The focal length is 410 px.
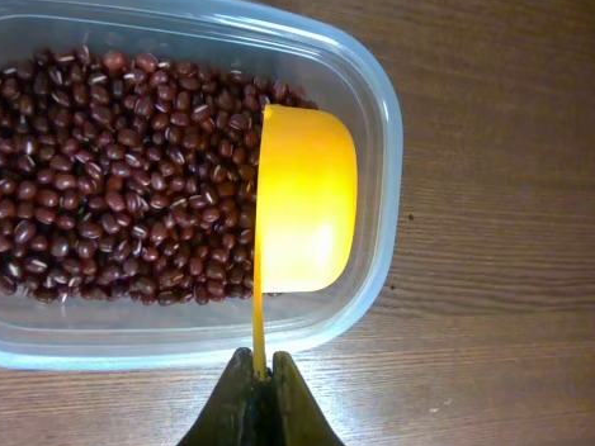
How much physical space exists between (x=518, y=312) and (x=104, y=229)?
0.885 feet

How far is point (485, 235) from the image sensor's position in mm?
272

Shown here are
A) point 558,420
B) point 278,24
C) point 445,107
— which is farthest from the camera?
point 558,420

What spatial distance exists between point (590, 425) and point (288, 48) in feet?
1.20

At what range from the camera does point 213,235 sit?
16.6cm

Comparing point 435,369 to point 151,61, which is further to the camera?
point 435,369

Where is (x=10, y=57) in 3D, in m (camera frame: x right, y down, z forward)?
(-0.093, -0.054, 0.125)

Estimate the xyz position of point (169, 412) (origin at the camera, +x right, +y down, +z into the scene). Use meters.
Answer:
(-0.067, 0.099, 0.211)

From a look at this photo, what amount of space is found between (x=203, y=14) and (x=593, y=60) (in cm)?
28.3

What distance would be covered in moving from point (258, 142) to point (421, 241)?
0.14 m

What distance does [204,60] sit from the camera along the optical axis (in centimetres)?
15.1

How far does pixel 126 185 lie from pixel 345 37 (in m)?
0.10

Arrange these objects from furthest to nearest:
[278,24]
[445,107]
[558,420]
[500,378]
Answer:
1. [558,420]
2. [500,378]
3. [445,107]
4. [278,24]

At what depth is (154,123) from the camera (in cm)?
15.0

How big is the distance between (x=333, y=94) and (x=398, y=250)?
0.12 m

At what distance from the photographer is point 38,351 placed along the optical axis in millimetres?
118

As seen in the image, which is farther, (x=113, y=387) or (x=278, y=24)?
(x=113, y=387)

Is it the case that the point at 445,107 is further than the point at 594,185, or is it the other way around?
the point at 594,185

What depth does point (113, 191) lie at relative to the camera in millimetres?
147

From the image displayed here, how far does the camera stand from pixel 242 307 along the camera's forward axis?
0.714 feet

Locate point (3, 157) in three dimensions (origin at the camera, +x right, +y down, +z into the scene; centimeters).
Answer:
(-10.1, -2.3, 13.4)

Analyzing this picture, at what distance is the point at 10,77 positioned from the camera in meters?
0.13

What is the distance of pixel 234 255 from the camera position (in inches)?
6.59
